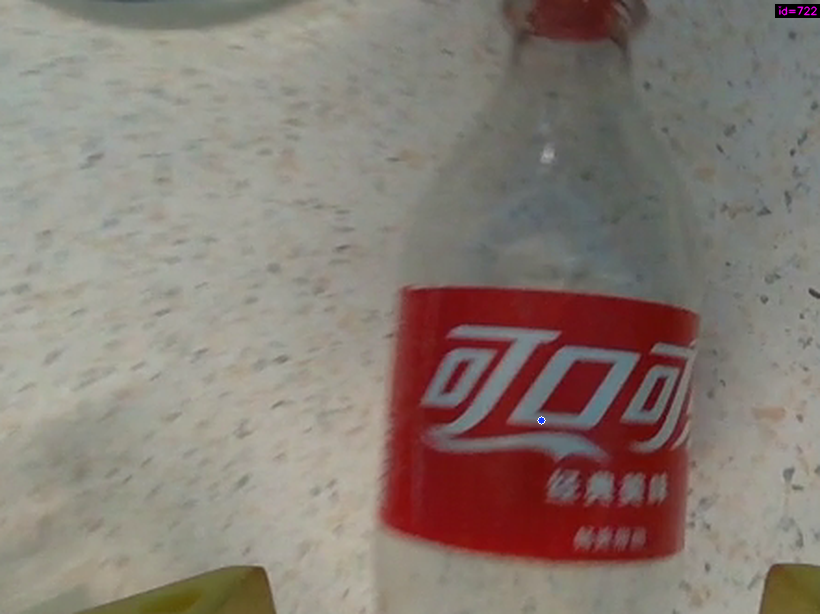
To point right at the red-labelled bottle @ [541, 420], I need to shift 0.004 m right and 0.006 m up.
